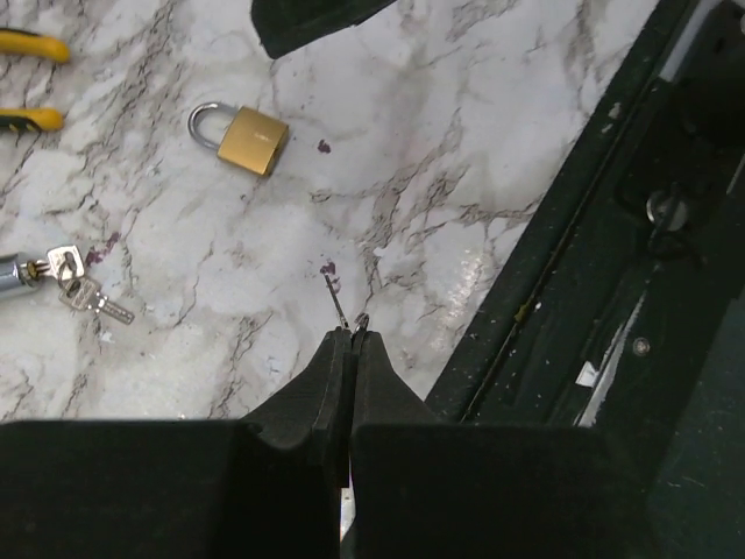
> The thin key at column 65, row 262 doesn't move. Which way, right or left, does the brass padlock need to travel in the image to reach it?
Left.
> Quick check: is the brass padlock more than 0.05 meters wide?
No.
> Please state whether the thin key is down or up from the brass padlock in the image frame.
Down.
